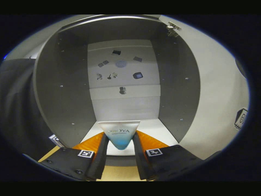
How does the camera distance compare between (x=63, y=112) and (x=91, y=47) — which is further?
(x=91, y=47)

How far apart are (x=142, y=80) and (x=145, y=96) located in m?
0.098

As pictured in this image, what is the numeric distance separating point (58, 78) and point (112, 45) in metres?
0.337

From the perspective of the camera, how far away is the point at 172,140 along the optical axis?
0.274 metres

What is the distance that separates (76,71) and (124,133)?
331mm

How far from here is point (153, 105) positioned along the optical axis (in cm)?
47.8

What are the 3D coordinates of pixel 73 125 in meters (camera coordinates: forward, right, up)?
(0.254, -0.201, -0.113)

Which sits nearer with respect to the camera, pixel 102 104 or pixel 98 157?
pixel 98 157

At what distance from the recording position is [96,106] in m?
0.467

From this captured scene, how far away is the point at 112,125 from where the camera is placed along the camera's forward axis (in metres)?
0.120

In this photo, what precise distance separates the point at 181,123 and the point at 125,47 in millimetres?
464

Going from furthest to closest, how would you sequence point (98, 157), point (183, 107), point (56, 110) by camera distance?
1. point (183, 107)
2. point (56, 110)
3. point (98, 157)

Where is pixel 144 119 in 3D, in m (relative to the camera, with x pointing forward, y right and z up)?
(0.490, 0.082, -0.141)

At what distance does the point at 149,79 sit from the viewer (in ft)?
1.460

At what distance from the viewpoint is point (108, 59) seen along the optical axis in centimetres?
40.8

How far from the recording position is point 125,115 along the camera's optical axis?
488 mm

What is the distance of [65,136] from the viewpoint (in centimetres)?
20.1

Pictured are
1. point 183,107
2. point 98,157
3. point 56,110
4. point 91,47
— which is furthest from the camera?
point 91,47

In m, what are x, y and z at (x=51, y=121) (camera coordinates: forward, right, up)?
(0.153, -0.202, -0.067)

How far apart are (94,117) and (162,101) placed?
38.4 cm

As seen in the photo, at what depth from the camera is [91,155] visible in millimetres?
62

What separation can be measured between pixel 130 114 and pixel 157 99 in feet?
0.568
